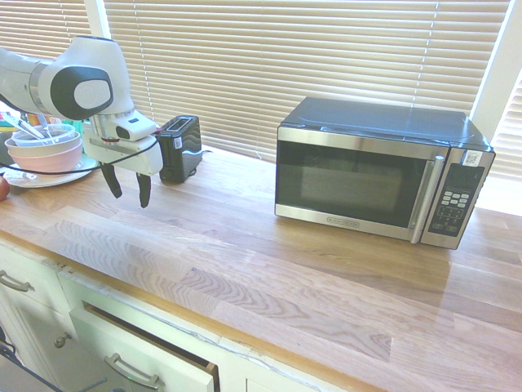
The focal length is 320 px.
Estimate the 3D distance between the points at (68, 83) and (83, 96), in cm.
2.8
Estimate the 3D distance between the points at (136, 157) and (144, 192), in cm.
9.3
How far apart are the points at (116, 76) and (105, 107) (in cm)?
6.5
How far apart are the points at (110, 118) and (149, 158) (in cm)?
10.0
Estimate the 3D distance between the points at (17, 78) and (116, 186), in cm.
29.3
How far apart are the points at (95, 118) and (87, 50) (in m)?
0.122
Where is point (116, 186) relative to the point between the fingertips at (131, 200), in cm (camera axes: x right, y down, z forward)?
-3.6, -3.2, 0.0
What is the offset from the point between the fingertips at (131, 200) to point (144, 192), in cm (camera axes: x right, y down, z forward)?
4.6, -1.9, -4.4
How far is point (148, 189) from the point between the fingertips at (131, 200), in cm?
6.7
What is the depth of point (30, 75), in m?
0.513
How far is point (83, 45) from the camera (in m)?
0.545
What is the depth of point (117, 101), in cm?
60.7
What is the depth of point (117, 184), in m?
0.758
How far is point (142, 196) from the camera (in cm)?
71.2
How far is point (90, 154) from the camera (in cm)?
71.9
